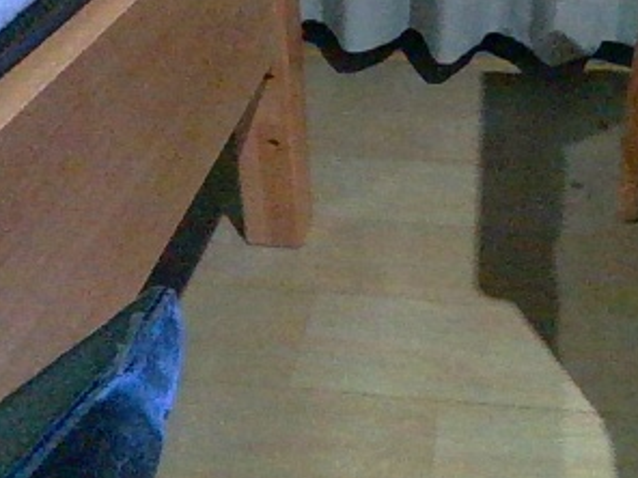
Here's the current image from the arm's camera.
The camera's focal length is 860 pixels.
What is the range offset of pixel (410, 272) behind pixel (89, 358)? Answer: Roughly 785 mm.
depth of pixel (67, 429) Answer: That's 83 mm.
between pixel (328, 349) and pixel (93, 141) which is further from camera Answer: Pixel (328, 349) is further away.
